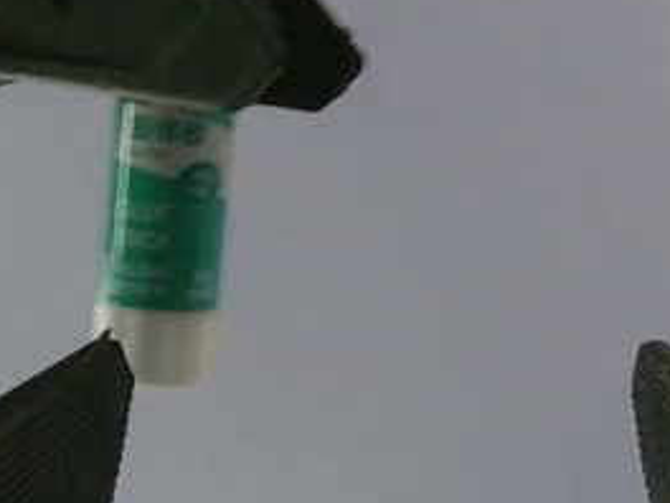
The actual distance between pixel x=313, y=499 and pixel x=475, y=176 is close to 11.3 inches.
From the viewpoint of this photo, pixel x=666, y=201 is 29.9 inches away.
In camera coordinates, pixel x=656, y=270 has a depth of 29.9 inches.
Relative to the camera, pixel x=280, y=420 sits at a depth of 31.8 inches.
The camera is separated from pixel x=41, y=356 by 31.7 inches.
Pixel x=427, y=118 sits 31.3 inches from the camera.
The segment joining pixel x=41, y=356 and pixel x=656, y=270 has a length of 19.1 inches.
